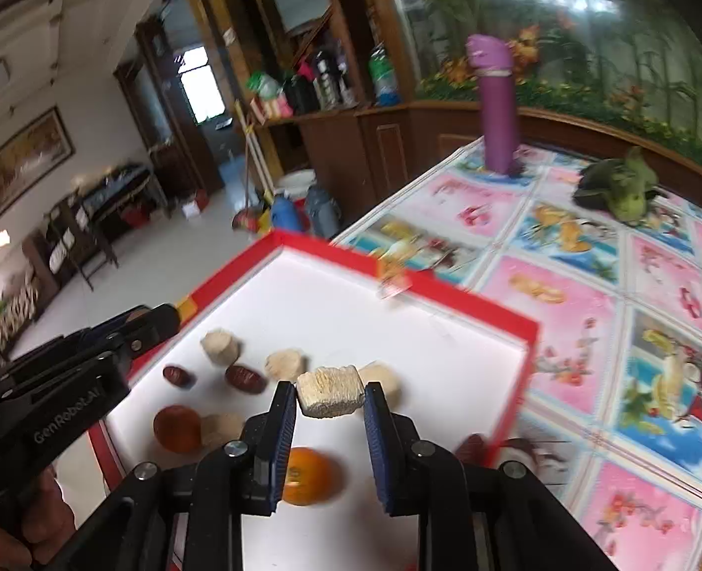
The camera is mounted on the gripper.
Query: Please compare the pale rough chunk at (331, 395) and the orange-brown fruit at (177, 428) and say which is nearer to the camera.
Result: the pale rough chunk
Query: Which has more distance from the camera: the dark date at (472, 447) or the fruit-patterned tablecloth at (582, 298)?
Result: the fruit-patterned tablecloth
Query: Is distance camera to the red-rimmed white tray at (482, 308) smaller than 10 cm? Write 1 for yes and 0 for no.
Result: 0
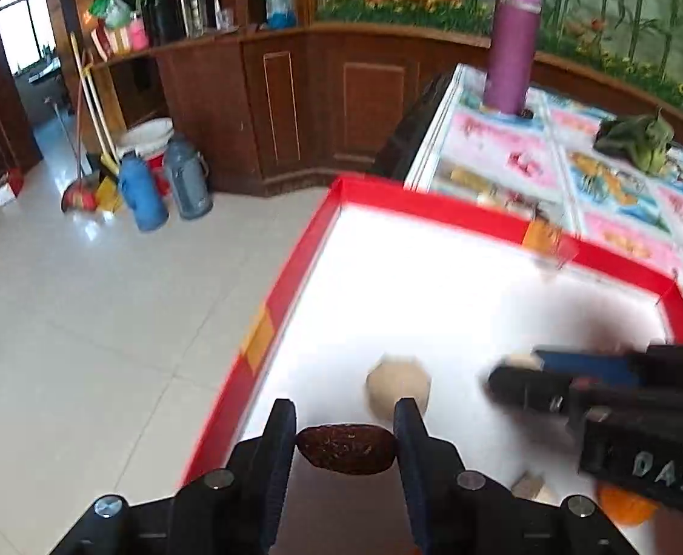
Query: Please compare the dark brown wrinkled dried fruit at (345, 449) and the spot at pixel (231, 235) and say which is nearer to the camera.
Result: the dark brown wrinkled dried fruit at (345, 449)
Query: Which has more distance from the camera: the spot at pixel (455, 398) or the spot at pixel (280, 137)?
Result: the spot at pixel (280, 137)
Query: Is distance camera to the spot at pixel (356, 484) smaller than 7 cm? Write 1 for yes and 0 for no.
Result: 0
